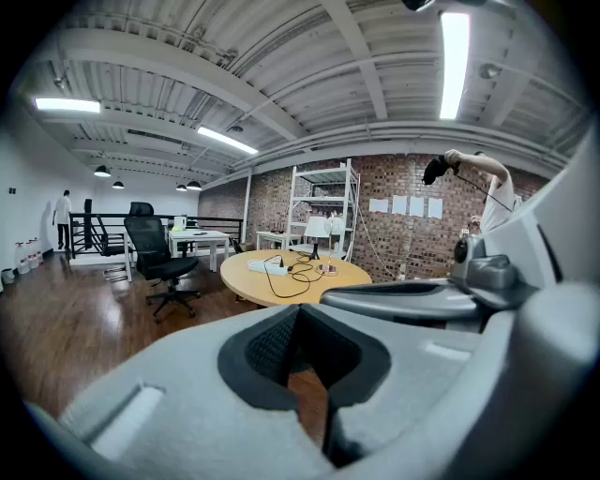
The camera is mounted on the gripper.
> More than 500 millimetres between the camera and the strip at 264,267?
Yep.
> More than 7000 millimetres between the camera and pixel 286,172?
Nope.
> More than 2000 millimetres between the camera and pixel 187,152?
Yep.
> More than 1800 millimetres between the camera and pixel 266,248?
Yep.
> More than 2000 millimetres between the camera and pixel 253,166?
Yep.
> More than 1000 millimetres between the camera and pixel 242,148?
Yep.
